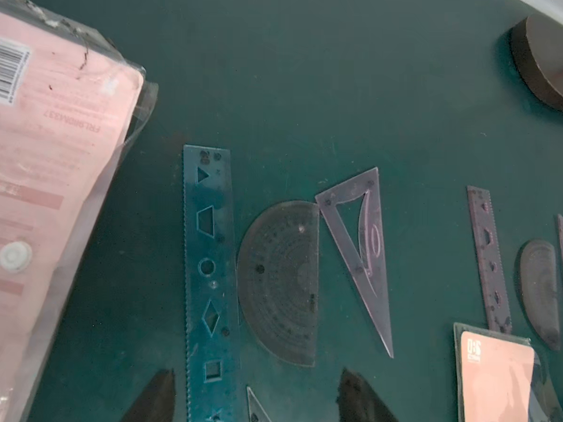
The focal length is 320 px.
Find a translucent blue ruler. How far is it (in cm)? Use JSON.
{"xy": [211, 293], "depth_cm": 17.8}
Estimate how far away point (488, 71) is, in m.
0.36
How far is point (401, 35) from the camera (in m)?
0.31
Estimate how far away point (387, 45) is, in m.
0.30
